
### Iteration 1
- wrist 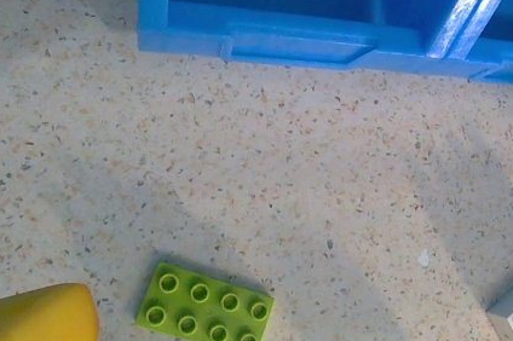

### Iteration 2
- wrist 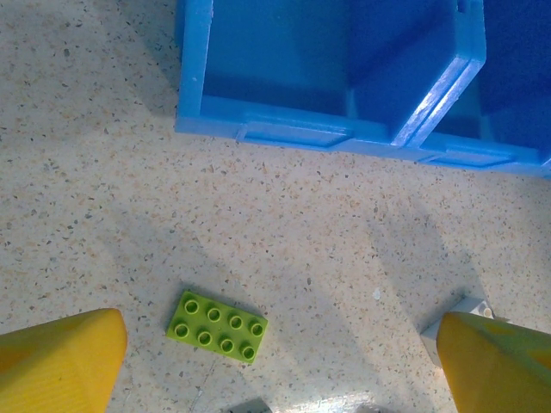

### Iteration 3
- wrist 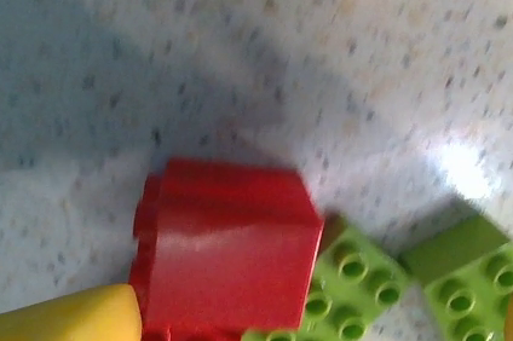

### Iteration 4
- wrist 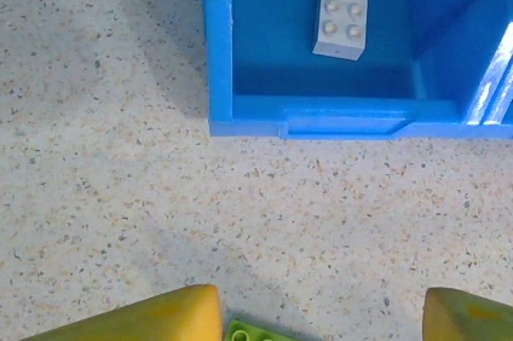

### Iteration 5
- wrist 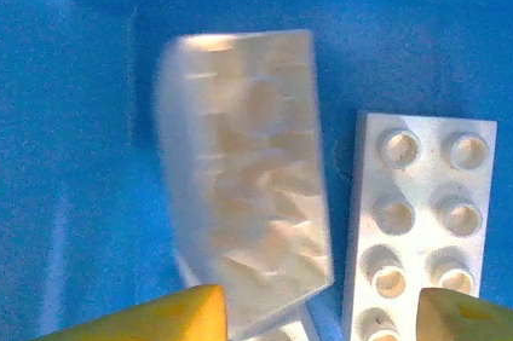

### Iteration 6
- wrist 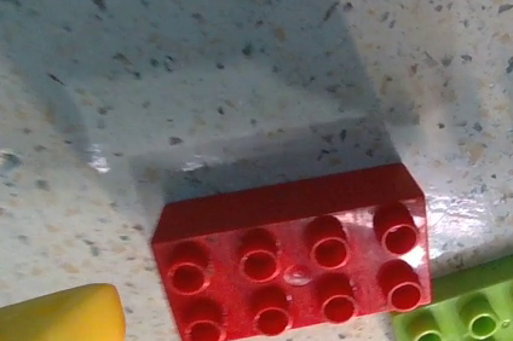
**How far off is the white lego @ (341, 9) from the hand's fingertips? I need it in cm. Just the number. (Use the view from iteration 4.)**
24.9

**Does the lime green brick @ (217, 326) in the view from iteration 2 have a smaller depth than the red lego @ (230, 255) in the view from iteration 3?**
no

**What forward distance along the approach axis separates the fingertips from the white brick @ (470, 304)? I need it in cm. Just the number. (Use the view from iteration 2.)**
15.8

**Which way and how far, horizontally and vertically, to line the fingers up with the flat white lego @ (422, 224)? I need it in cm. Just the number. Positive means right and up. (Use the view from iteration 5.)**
2.4, 0.4

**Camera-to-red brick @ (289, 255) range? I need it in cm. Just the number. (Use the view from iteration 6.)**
11.0

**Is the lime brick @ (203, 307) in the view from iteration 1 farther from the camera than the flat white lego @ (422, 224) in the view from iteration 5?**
yes

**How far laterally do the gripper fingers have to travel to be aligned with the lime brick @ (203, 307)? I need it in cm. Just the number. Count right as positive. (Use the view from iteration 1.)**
-5.8

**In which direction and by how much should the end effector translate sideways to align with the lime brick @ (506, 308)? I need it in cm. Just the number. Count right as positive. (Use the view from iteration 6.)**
5.3

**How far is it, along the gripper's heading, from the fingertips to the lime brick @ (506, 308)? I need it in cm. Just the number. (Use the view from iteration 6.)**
3.1

